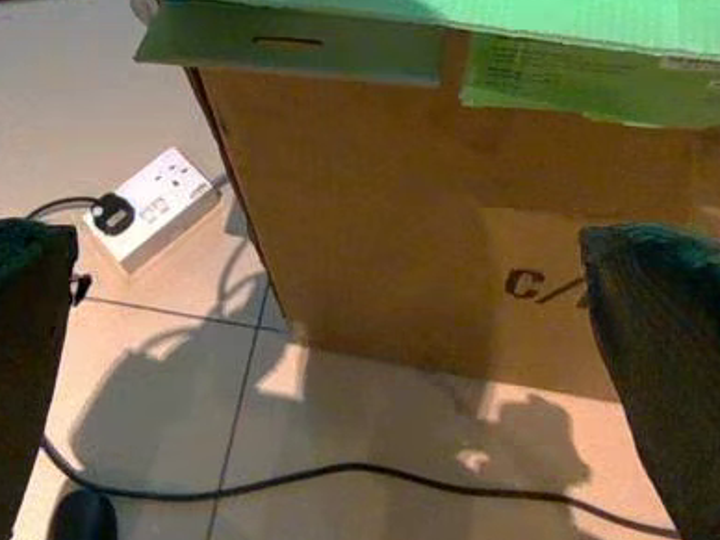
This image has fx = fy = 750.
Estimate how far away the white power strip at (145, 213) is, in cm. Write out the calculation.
True size ≈ 13.4 cm
Edge pixels: (103, 248), (198, 171)
Size in the image = √((198 - 103)² + (248 - 171)²) = 122 px
Depth = focal length × true size / size in the image = 750 × 13.4 / 122 = 82.4 cm
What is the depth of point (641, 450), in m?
0.09
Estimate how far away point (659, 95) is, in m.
0.24
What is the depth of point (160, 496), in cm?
71.3
